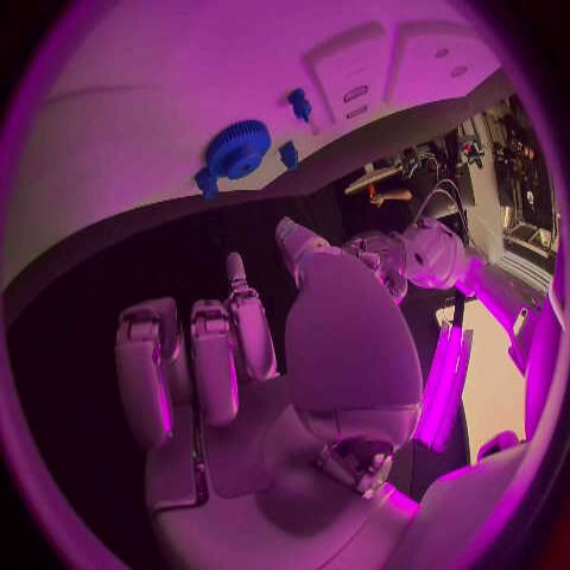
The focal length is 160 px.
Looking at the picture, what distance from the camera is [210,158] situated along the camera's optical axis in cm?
10.7

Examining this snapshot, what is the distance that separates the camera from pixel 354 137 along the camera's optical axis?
20.1 centimetres

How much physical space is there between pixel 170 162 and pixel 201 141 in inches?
1.07

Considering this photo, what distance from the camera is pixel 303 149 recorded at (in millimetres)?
190

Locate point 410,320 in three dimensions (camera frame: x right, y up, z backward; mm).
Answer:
(1881, -407, -1849)

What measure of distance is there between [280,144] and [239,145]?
0.07 m

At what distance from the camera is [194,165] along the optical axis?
0.379 ft

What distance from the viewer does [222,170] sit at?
4.82 inches

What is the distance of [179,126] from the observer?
6.9 cm

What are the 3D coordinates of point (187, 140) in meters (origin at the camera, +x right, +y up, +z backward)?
(-0.065, 0.081, -0.084)

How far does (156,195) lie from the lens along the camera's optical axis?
4.56 inches

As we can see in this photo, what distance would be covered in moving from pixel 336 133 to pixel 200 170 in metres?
0.18

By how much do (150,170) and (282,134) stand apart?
0.12m

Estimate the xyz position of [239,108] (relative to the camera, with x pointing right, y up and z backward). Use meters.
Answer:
(-0.028, 0.097, -0.083)

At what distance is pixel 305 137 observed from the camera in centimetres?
16.1

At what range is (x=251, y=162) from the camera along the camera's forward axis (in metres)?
0.12
